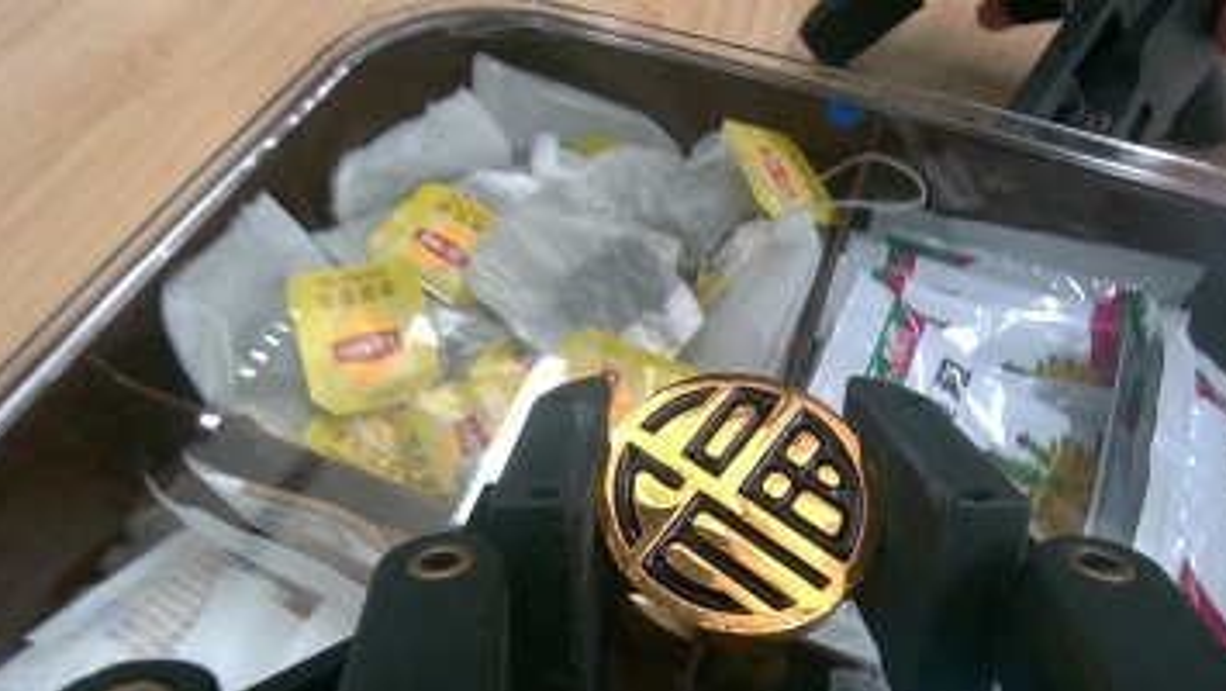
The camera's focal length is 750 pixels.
The real width of the round gold medallion seen at (737, 506) is roughly 3.2 cm.
The distance between the lens and the round gold medallion seen at (737, 506) is 9.1 cm.
